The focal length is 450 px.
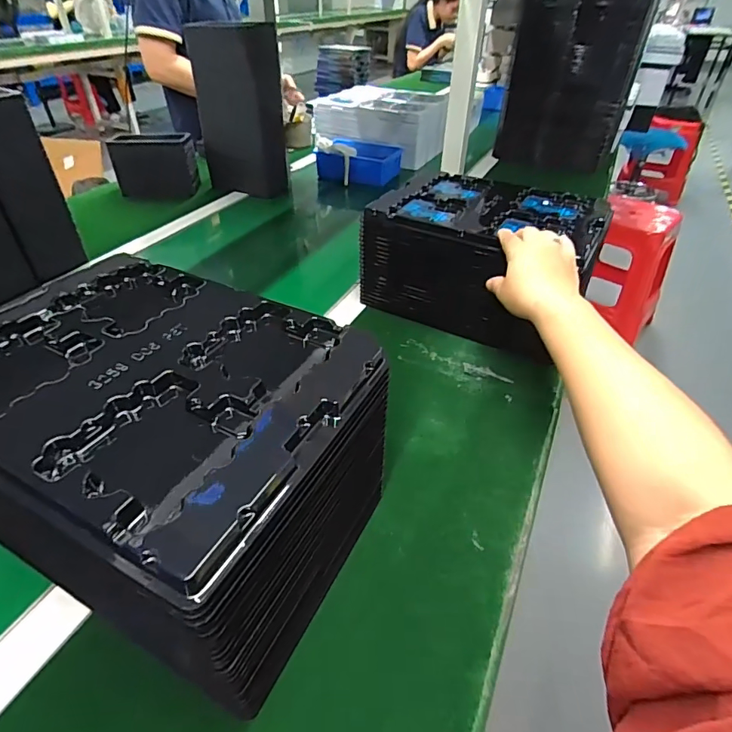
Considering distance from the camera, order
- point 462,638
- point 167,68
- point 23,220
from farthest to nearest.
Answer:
point 167,68, point 23,220, point 462,638

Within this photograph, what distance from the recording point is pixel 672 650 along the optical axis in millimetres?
222

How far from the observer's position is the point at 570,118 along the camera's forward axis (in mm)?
1546

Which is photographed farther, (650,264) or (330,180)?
(650,264)

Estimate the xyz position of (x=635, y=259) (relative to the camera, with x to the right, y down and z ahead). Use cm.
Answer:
(99.1, -39.0, 165.7)

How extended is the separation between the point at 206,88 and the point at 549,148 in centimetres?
123.9

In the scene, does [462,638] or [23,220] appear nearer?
[462,638]

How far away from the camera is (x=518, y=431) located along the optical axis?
19.78 inches

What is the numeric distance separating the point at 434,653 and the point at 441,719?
38 mm

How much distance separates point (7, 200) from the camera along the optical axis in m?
0.673

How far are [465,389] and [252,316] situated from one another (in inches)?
11.47

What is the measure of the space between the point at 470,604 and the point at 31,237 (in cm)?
81.1

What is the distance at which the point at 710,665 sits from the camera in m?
0.205

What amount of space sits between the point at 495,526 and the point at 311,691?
0.663 ft

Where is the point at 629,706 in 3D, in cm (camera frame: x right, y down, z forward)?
(14.4, 18.6, 24.6)

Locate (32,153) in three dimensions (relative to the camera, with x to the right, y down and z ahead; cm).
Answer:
(-50.0, -31.9, 67.6)

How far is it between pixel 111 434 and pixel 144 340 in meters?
0.074

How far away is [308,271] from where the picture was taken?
2.699 feet

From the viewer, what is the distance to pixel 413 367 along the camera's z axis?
0.580 m

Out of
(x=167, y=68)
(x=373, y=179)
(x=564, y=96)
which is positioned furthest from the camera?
(x=564, y=96)

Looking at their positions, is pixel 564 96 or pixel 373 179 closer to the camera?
pixel 373 179

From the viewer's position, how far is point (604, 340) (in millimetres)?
381

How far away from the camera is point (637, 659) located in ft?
0.786
